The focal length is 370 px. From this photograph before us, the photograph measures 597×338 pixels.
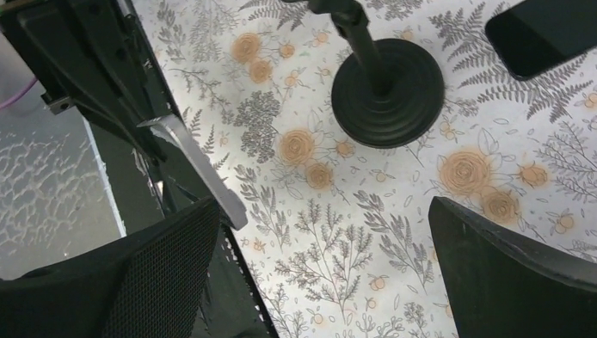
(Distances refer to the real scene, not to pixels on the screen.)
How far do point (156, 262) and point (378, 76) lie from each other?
26.6 centimetres

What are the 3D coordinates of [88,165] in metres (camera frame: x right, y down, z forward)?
(-0.279, -0.005, 0.516)

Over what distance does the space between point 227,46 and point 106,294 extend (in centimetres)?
42.7

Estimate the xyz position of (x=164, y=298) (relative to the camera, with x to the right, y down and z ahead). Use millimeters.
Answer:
(-36, 35, 105)

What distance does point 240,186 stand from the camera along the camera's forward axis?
420 millimetres

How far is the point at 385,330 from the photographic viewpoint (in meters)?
0.332

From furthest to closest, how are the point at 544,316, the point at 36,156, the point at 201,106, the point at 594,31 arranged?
the point at 36,156
the point at 201,106
the point at 594,31
the point at 544,316

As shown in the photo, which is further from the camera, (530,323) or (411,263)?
(411,263)

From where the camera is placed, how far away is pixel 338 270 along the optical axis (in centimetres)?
35.9

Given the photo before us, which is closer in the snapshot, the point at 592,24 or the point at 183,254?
the point at 183,254

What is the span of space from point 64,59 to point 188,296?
211 millimetres

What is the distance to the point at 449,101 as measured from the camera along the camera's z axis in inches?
13.58

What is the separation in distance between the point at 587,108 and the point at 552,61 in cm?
5.0

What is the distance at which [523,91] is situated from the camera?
1.050 feet

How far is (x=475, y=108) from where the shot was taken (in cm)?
33.4

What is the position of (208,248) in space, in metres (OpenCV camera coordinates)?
(-0.033, 0.030, 0.142)

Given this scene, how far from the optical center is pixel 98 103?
27.6cm

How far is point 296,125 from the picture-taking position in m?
0.406

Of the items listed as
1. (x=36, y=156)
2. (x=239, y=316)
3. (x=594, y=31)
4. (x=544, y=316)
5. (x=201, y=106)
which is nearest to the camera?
(x=544, y=316)

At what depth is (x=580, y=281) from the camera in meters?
0.063

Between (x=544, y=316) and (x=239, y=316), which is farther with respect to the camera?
(x=239, y=316)

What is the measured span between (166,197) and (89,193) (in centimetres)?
12.5

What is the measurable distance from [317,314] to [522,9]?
0.348m
